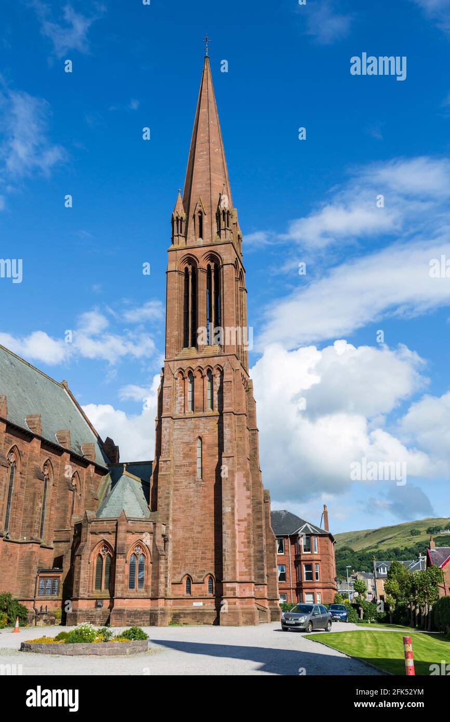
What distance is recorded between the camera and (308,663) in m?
17.2

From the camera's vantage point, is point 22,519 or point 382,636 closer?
point 382,636

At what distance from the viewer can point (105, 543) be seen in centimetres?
3878

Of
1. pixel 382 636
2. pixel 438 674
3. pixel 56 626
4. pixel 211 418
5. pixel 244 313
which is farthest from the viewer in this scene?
pixel 244 313

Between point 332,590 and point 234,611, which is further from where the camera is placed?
point 332,590

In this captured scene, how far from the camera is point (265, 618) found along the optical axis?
4409 centimetres

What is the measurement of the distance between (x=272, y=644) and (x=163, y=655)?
6.19m

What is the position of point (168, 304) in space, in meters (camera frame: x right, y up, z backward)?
(-4.91, 4.86, -50.66)

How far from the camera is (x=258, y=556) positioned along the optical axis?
45.0 metres

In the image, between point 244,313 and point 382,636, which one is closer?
point 382,636

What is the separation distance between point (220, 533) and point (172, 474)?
573cm

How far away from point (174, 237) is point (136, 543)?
88.0 ft

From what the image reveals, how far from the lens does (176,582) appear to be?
41844 mm

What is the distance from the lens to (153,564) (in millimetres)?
39062

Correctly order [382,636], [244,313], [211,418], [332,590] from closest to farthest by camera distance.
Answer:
1. [382,636]
2. [211,418]
3. [244,313]
4. [332,590]

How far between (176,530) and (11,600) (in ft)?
39.7

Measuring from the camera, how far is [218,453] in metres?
44.4

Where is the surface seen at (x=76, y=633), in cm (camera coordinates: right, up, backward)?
(-517, -950, -2048)

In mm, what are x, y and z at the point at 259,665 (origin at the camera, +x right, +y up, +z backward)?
(978, -8610, -16625)

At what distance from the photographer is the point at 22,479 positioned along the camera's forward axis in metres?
40.9

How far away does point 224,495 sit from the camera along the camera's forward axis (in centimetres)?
4228

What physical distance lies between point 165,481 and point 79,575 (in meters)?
9.25

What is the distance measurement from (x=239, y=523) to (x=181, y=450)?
725 cm
